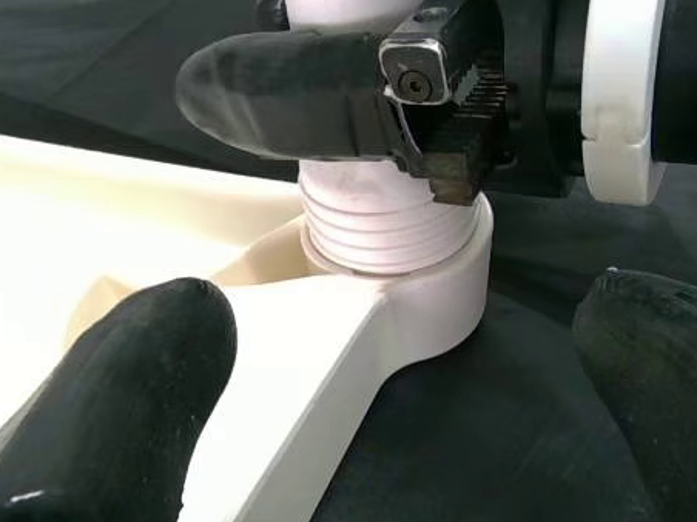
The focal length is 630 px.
<question>Give me the range from the camera to point (x=370, y=248). Answer in inches. No need to be exact.</question>
<answer>7 inches.</answer>
<question>Q: distance between point (x=642, y=411) and point (x=551, y=464) (inches)? No need to be exact.</question>
<answer>4 inches.</answer>
<question>depth of point (x=551, y=464)
Answer in inches. No need to be exact.</question>
<answer>6 inches.</answer>
